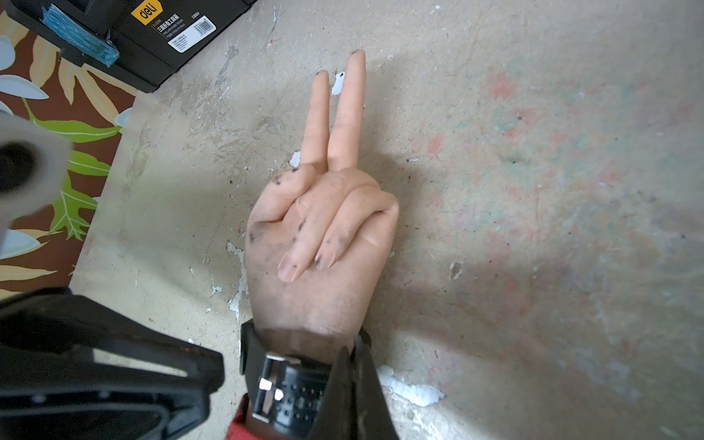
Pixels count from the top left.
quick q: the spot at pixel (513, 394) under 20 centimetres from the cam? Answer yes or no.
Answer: Yes.
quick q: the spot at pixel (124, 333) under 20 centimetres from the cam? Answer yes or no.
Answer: Yes.
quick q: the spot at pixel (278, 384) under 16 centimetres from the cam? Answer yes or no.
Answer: Yes.
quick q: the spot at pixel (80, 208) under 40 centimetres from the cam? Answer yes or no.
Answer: No.
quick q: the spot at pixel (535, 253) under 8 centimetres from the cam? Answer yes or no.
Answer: No.
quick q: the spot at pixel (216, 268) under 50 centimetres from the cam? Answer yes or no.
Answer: Yes.
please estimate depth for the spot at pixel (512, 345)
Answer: 11.8 centimetres.
